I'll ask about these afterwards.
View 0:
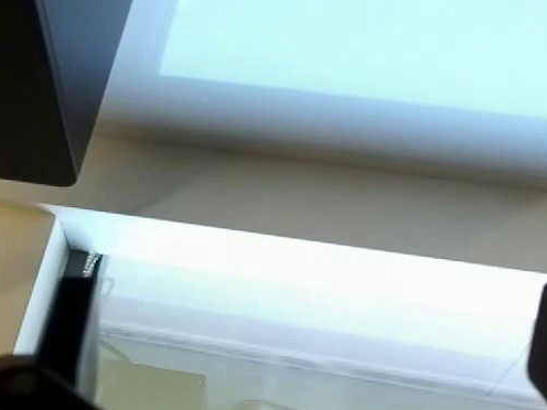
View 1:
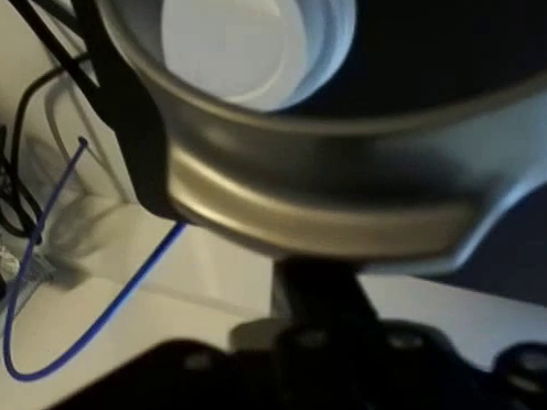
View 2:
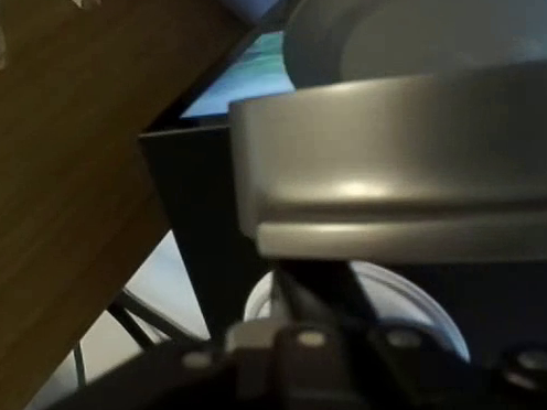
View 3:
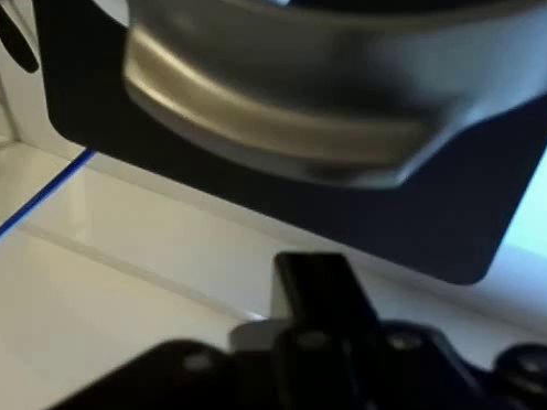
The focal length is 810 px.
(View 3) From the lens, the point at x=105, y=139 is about 363 mm away.
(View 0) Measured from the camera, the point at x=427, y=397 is 1619 mm away.
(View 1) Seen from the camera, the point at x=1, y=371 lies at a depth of 860 mm.
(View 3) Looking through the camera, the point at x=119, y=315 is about 824 mm away.
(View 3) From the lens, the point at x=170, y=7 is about 148 mm away.
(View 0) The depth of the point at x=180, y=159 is 943 mm.
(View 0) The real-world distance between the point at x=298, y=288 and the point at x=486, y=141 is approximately 303 mm.
